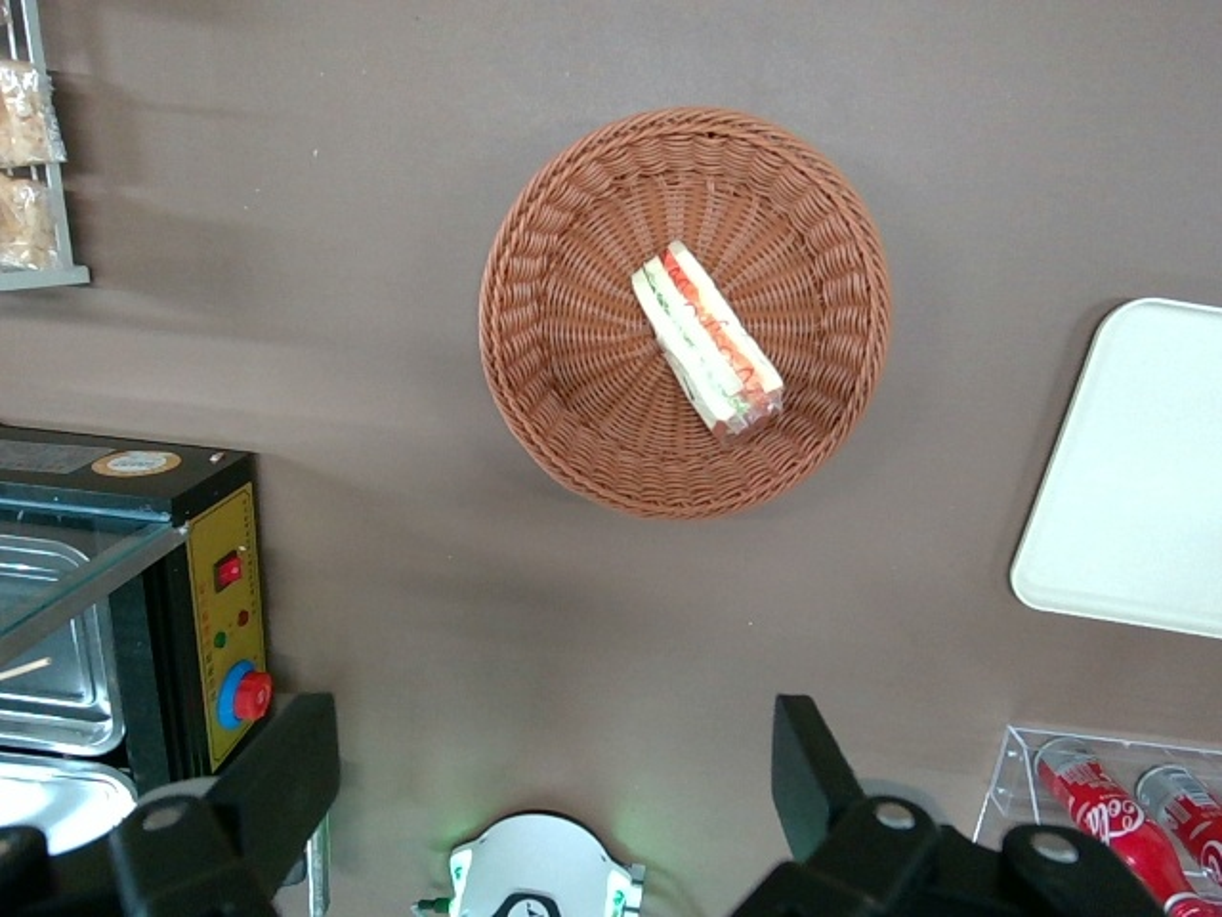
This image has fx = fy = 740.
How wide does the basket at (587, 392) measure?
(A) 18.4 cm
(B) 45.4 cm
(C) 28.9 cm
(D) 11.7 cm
C
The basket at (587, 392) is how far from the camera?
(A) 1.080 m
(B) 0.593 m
B
